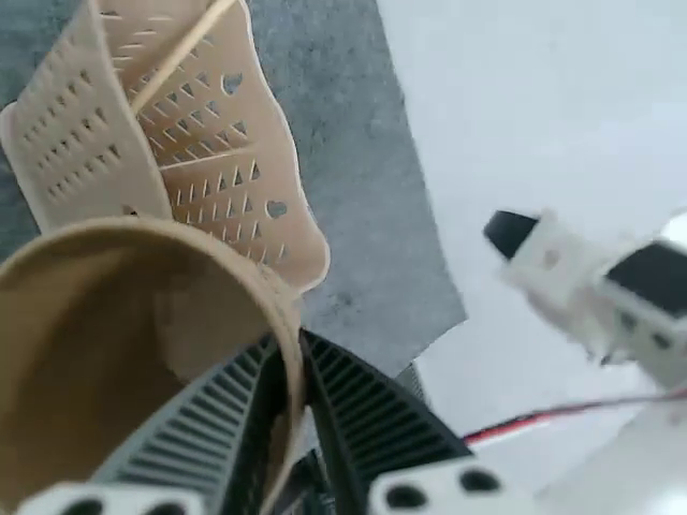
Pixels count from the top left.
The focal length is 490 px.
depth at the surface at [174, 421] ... 0.092 metres
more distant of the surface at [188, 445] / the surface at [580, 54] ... the surface at [580, 54]
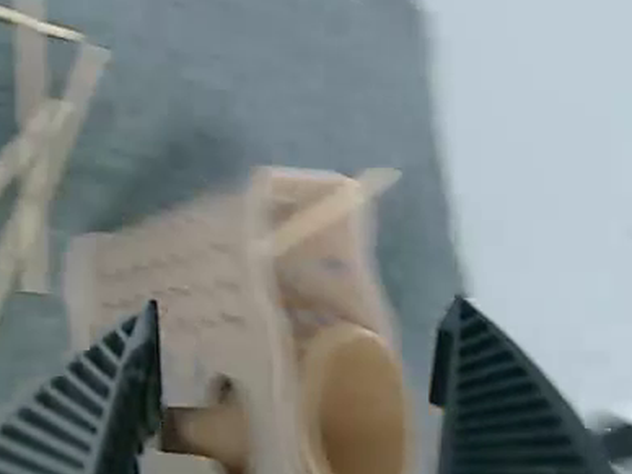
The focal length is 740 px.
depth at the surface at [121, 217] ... 0.437 metres
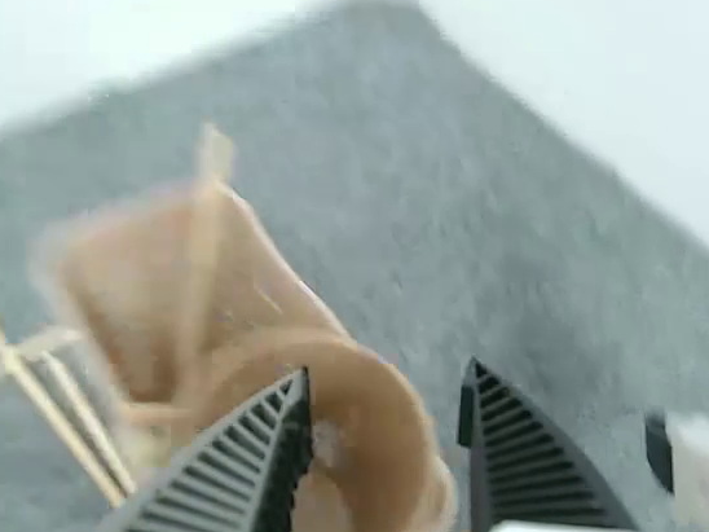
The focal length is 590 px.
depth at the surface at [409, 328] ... 0.368 metres
